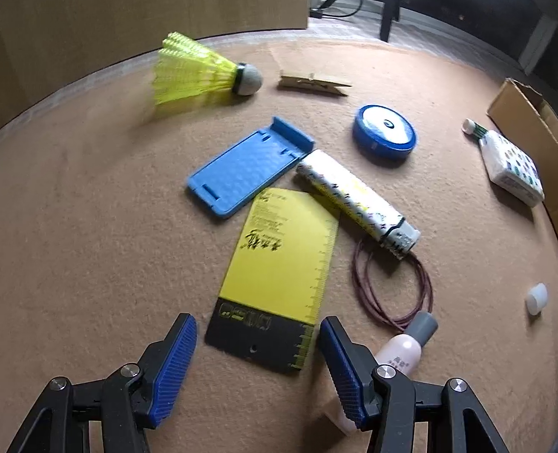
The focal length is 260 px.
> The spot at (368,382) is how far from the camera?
7.0 cm
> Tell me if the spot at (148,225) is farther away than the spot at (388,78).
No
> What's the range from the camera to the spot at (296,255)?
13.7 cm
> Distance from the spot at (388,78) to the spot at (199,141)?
20.8 cm
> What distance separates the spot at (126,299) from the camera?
12.1 cm
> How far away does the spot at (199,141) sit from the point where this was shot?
16.9 cm
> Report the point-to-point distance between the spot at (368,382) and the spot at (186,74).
20.5 cm
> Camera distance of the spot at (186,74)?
15.7 cm
